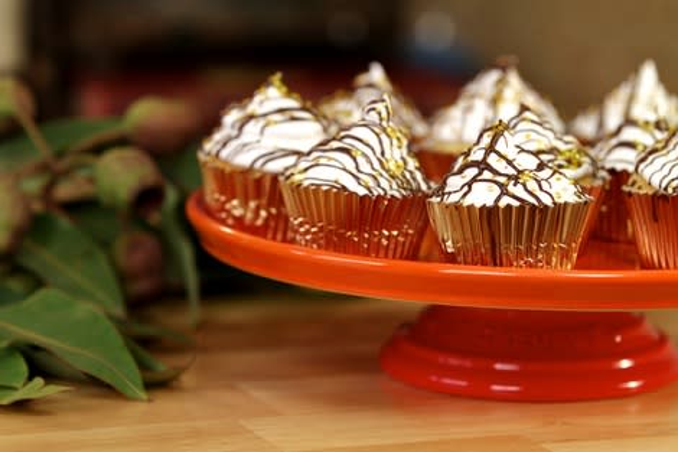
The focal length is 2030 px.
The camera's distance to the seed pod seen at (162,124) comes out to 1019 mm.
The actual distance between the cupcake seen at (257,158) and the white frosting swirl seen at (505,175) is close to 136 mm.
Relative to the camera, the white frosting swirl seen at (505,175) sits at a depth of 835 mm.
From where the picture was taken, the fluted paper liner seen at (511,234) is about 828 mm away.
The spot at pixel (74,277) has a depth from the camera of 954 mm.
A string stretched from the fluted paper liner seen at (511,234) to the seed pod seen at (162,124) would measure 254 mm.
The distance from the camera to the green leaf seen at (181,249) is 998 mm.
